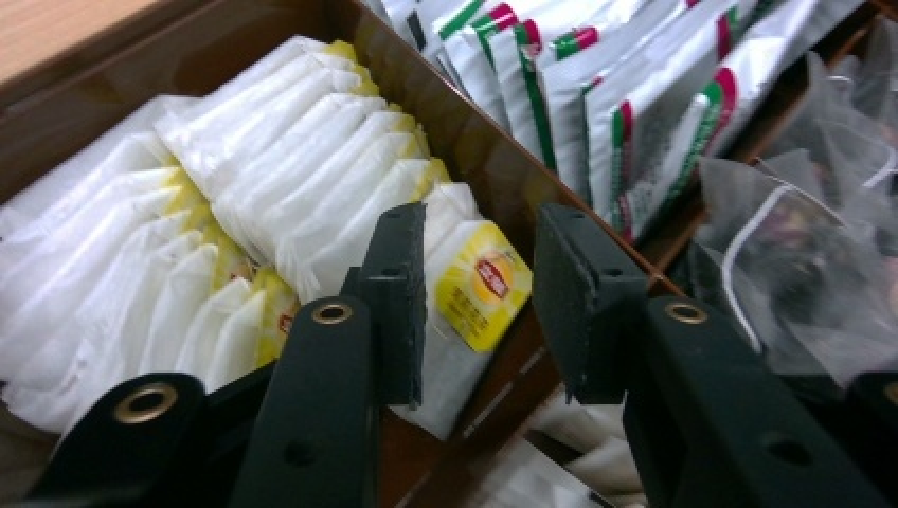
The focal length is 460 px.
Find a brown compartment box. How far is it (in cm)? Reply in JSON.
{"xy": [172, 53], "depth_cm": 11.8}
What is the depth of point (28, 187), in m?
0.110
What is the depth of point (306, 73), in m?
0.132
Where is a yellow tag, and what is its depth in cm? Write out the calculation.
Pixel: (483, 284)
Endpoints: (456, 329), (512, 249)
Apparent span = sqrt((512 - 456)^2 + (329 - 249)^2) = 98 px
True span ≈ 3.0 cm
Distance from the camera = focal length * true span / apparent span = 460 * 3.0 / 98 = 14.1 cm
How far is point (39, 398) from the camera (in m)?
0.100
